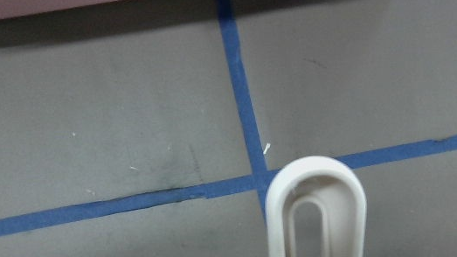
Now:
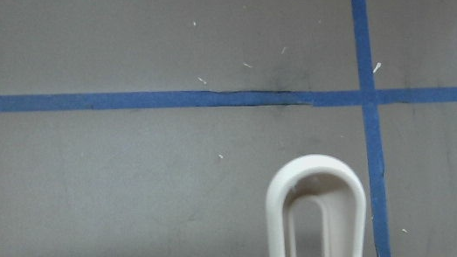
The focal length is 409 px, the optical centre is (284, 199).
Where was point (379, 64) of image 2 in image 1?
[269, 144]
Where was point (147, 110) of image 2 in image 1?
[39, 231]
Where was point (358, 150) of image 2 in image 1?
[258, 235]
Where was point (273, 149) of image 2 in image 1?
[173, 248]
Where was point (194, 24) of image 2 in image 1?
[73, 134]
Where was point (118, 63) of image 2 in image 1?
[2, 188]
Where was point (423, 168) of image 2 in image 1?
hidden
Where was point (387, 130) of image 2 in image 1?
hidden
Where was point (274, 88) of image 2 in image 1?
[166, 187]
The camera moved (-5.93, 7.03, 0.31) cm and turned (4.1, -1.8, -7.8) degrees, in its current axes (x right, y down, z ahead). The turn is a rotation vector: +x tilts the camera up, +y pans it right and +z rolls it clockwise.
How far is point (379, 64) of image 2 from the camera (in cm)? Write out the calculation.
In image 1: (269, 144)
Lens distortion: small
Corrected for the turn = (269, 144) rotated by (-4.1, 1.8, 7.8) degrees = (287, 173)
Disparity in y = 173 - 64 = 109 px
Pixels from centre = 173 - 199 = -26 px
Depth = (focal length · move down - pixels from centre · move ahead) / disparity = (409 · 7.03 - (-26) · 0.31) / 109 = (2875.27 - (-8.06)) / 109 = 2883.33 / 109 = 26.5 cm
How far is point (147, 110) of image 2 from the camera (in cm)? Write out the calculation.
In image 1: (39, 231)
Lens distortion: small
Corrected for the turn = (39, 231) rotated by (-4.1, 1.8, 7.8) degrees = (51, 227)
Disparity in y = 227 - 110 = 117 px
Pixels from centre = 227 - 199 = 28 px
Depth = (focal length · move down - pixels from centre · move ahead) / disparity = (409 · 7.03 - 28 · 0.31) / 117 = (2875.27 - 8.68) / 117 = 2866.59 / 117 = 24.5 cm
